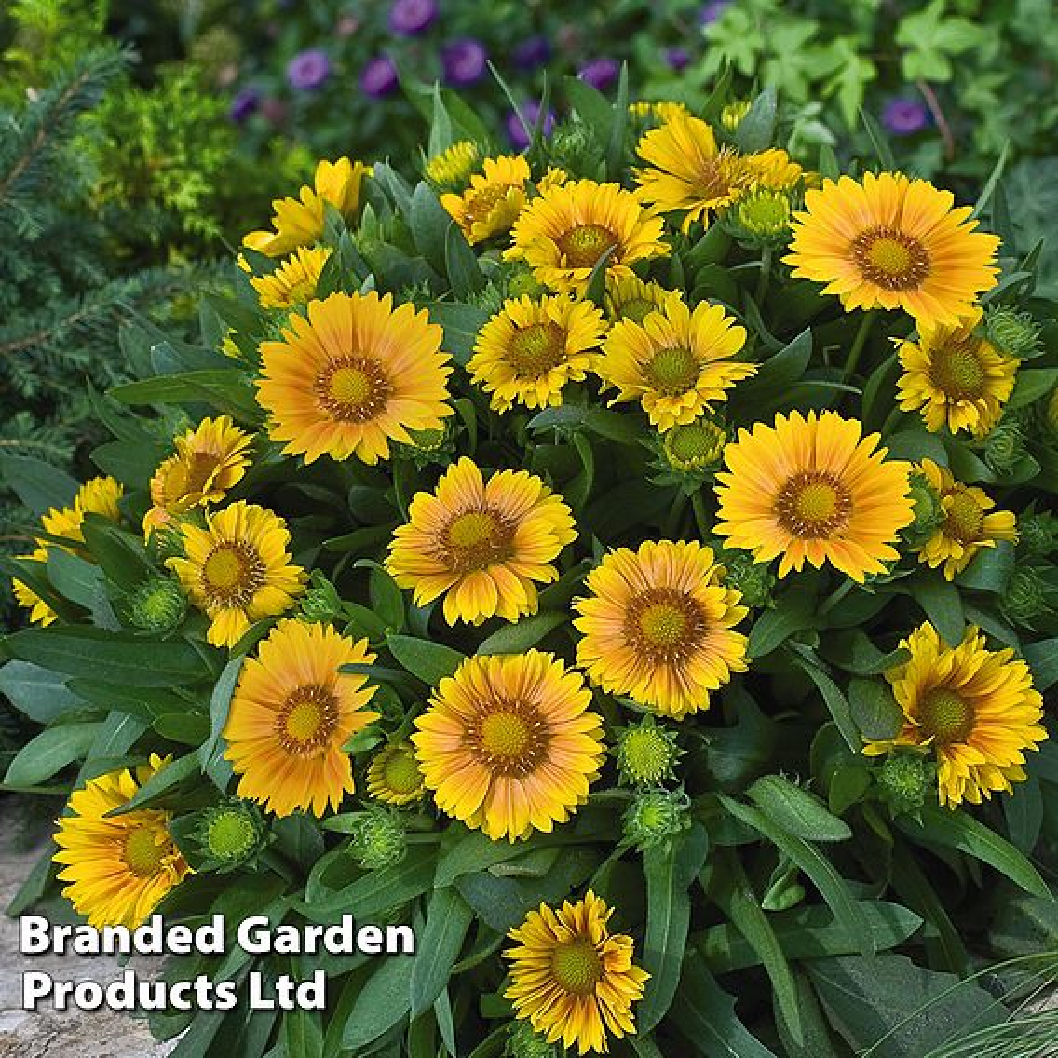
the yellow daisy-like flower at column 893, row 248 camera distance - 0.891 m.
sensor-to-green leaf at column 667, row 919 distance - 0.860 m.
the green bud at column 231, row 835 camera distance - 0.883 m.
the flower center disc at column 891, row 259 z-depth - 0.889 m.
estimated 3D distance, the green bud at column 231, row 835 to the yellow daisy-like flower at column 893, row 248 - 0.333 m.
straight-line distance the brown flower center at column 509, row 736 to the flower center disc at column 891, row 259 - 0.230 m.
